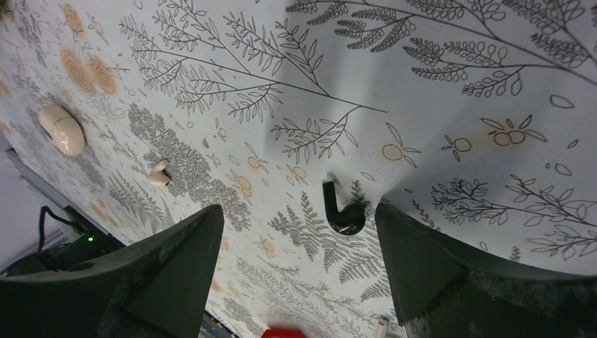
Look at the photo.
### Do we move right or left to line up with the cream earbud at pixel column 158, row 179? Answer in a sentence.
To line up with the cream earbud at pixel column 158, row 179, the gripper must shift left.

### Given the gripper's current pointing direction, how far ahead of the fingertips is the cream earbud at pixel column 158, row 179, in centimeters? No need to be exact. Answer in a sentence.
The gripper's remaining advance to be level with the cream earbud at pixel column 158, row 179 is 8 cm.

